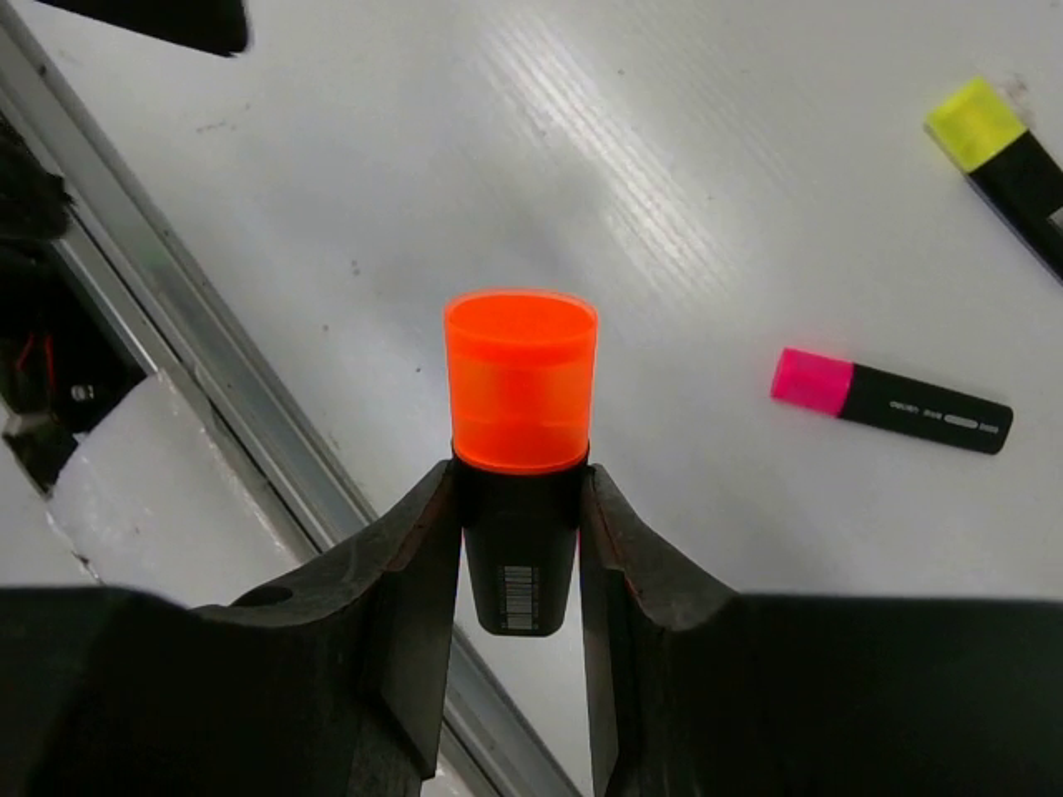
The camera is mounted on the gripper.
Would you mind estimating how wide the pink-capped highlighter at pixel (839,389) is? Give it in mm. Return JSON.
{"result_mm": 26}
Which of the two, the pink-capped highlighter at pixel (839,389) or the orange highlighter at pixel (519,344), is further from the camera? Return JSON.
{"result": "pink-capped highlighter"}
